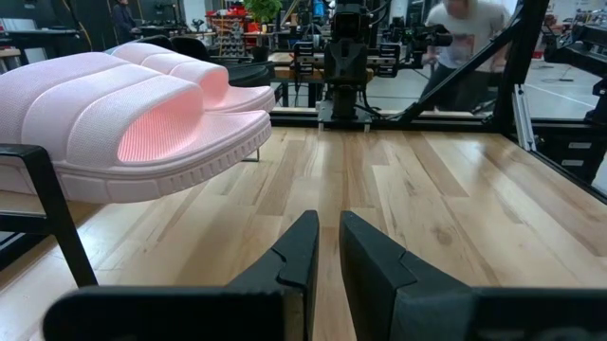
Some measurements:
Report the depth value at the surface at (x=16, y=238). [cm] Digits only. 34.3
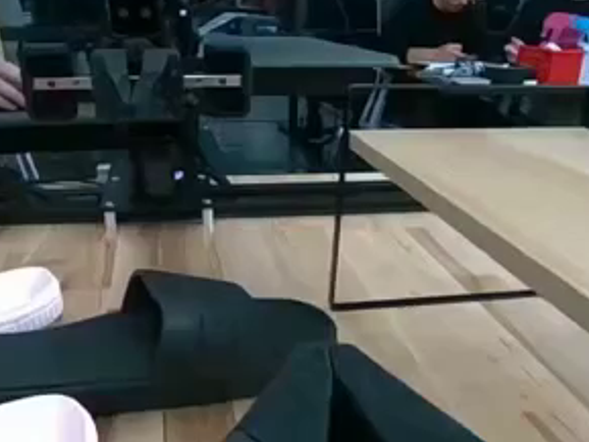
Report the depth value at the surface at (x=512, y=29). [cm] Digits only. 315.5
